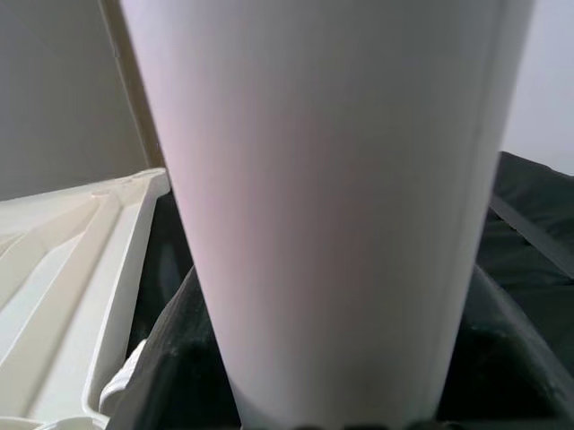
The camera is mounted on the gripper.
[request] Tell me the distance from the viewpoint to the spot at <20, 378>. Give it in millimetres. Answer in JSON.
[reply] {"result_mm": 229}
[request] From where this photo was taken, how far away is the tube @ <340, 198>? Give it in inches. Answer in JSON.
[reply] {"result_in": 1.8}
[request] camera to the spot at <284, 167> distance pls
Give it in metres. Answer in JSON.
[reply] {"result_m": 0.042}
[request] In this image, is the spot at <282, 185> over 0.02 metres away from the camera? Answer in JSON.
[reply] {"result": true}
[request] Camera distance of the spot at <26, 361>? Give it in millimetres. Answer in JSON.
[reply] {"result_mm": 242}
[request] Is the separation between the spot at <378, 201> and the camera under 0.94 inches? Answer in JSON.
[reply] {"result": false}
